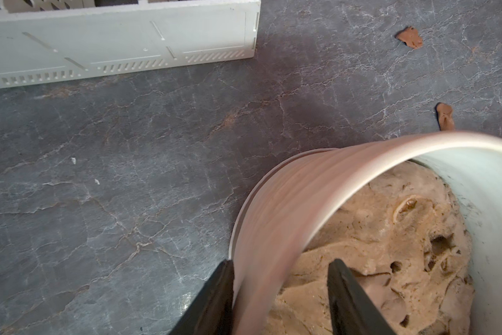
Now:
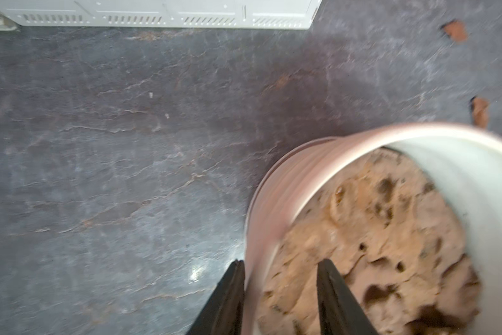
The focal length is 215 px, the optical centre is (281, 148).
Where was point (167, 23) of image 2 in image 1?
[83, 75]
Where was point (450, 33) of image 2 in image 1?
[405, 40]
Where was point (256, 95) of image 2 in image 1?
[202, 140]
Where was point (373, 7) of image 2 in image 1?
[321, 23]
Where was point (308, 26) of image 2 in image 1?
[252, 54]
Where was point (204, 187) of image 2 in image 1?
[153, 257]
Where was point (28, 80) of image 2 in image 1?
out of view
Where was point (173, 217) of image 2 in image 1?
[119, 299]
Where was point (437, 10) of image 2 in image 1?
[388, 18]
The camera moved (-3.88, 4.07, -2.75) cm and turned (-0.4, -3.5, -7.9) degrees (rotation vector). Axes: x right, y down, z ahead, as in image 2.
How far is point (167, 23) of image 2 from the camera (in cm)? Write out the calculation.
In image 1: (83, 75)
Lens distortion: small, but non-square pixels can throw off triangulation
Depth ≈ 24.9 cm
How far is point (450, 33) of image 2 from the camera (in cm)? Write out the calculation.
In image 1: (405, 40)
Lens distortion: small, but non-square pixels can throw off triangulation
Depth ≈ 30.7 cm
